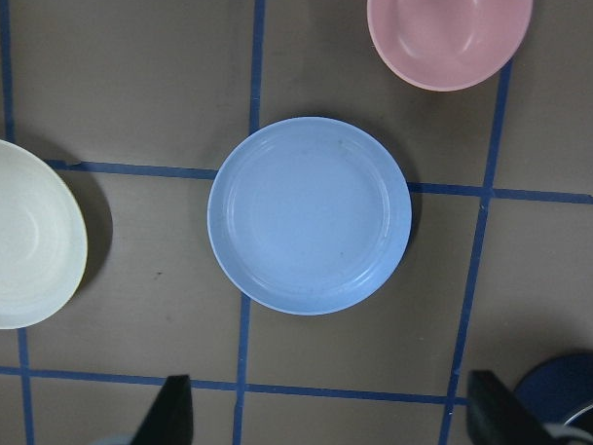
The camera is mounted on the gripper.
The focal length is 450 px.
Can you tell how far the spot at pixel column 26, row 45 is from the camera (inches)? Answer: It's roughly 16.9 inches from the lens.
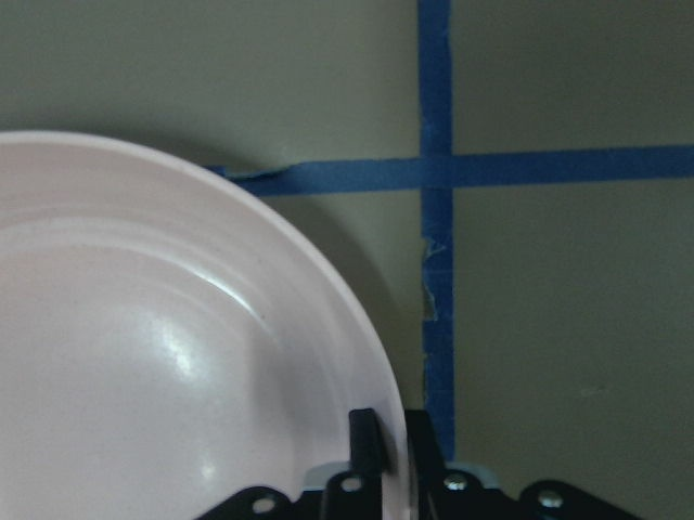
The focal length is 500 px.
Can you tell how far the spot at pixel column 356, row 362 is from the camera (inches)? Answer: It's roughly 5.9 inches from the lens.
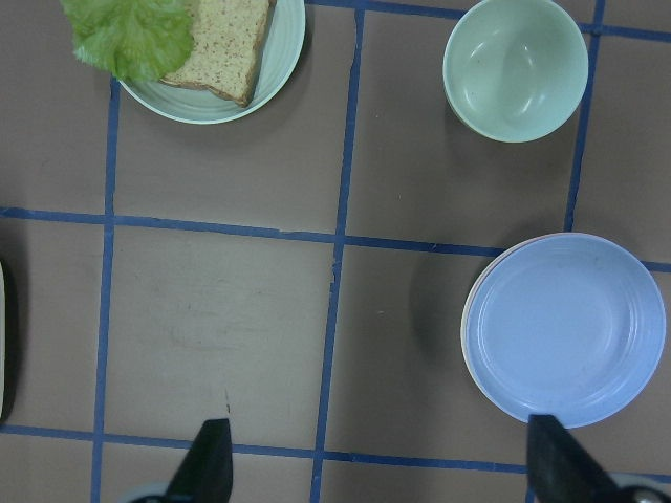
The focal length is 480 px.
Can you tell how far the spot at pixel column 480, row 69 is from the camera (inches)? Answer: It's roughly 19.2 inches from the lens.
